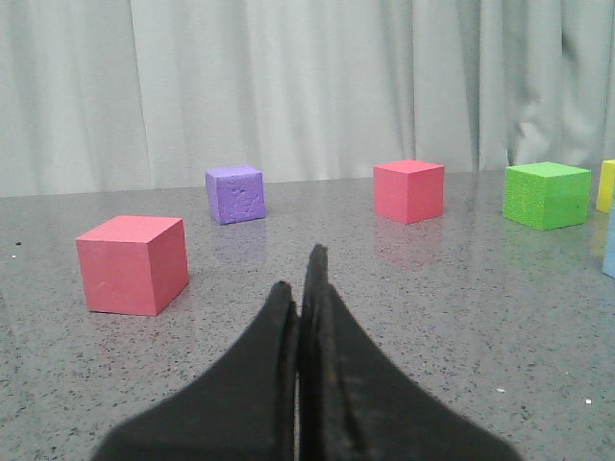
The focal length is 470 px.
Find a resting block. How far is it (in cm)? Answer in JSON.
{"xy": [133, 261], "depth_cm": 35.4}
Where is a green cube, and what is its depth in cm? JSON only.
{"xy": [548, 192], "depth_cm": 49.6}
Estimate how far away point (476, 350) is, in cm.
30.3
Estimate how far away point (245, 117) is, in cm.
76.9
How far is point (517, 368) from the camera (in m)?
0.284
